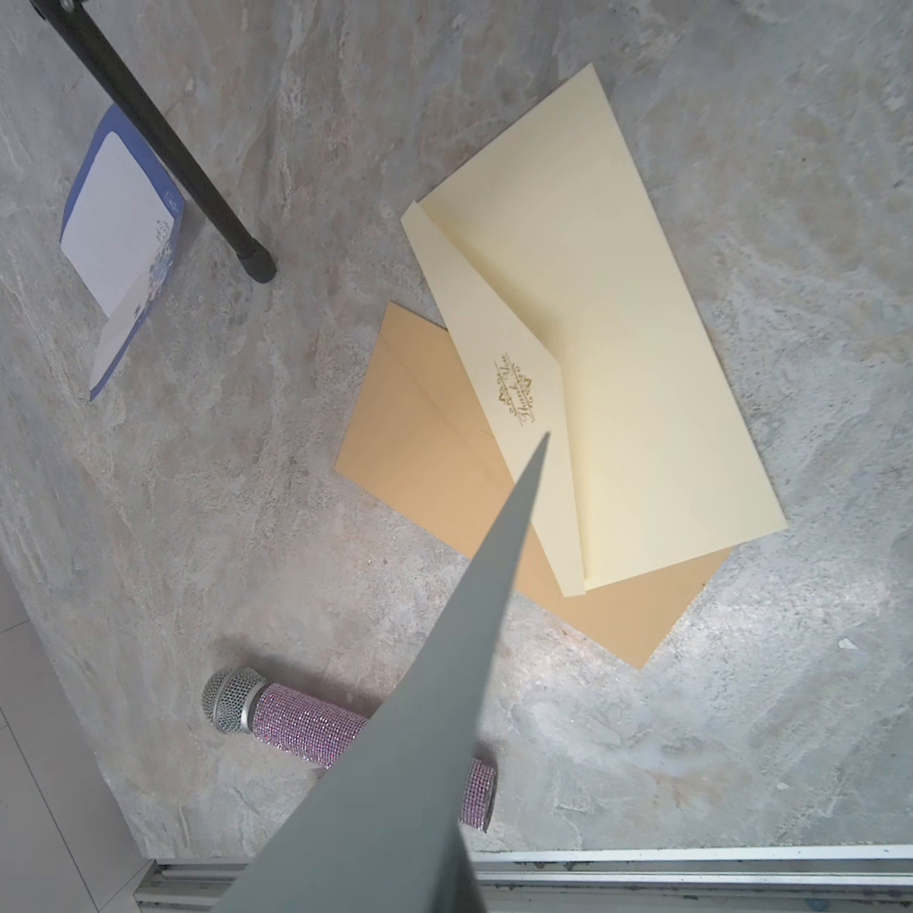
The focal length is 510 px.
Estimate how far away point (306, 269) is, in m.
0.33
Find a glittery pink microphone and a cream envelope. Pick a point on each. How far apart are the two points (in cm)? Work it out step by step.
Glittery pink microphone: pixel (308, 727), depth ~ 37.8 cm
Cream envelope: pixel (536, 236), depth ~ 26.2 cm
Offset in the image plane ~ 31.7 cm
Depth offset = 37.8 - 26.2 = 11.6 cm
Total distance = sqrt(offset in the image plane**2 + depth offset**2) = sqrt(31.7**2 + 11.6**2) = 33.8 cm
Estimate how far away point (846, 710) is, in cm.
25.1
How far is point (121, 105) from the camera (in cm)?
22.3
